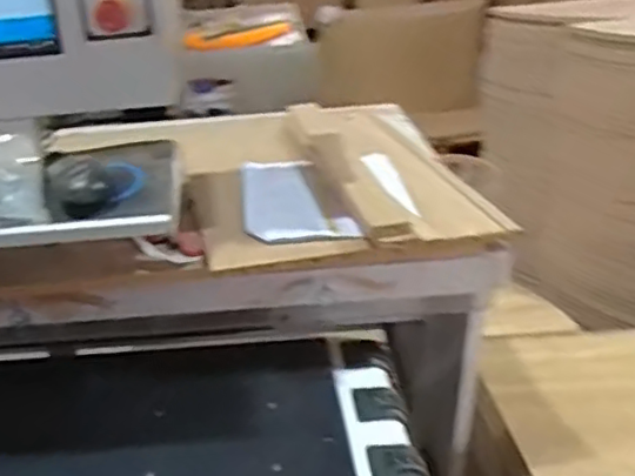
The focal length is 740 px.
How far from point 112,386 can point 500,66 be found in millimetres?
1642

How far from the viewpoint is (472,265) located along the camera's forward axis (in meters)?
0.906

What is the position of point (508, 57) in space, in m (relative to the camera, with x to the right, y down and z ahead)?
(0.518, -0.495, 2.180)

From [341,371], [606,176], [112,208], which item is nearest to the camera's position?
[112,208]

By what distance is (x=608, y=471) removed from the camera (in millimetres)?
978

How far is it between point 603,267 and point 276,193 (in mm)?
1304

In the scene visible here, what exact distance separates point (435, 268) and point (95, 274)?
404 millimetres

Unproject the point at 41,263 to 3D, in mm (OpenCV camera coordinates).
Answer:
(-328, 31, 841)

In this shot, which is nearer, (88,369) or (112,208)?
(112,208)

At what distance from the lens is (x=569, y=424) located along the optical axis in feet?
3.500

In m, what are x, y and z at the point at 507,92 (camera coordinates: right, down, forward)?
(0.542, -0.417, 2.284)

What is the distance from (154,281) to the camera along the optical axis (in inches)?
33.99

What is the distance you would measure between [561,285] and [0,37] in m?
1.660

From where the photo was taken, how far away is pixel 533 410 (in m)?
1.088

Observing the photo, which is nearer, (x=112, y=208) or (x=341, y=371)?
(x=112, y=208)

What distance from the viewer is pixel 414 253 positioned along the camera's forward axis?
0.849 meters

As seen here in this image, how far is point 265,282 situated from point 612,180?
1381 millimetres

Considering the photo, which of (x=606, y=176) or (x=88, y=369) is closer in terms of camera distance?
(x=88, y=369)

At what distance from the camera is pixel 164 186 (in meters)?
0.787

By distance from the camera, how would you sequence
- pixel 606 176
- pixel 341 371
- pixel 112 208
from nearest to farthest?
pixel 112 208 → pixel 341 371 → pixel 606 176

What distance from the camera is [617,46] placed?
188.7cm

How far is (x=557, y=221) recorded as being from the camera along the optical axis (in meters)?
2.057

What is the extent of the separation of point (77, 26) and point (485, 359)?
788mm
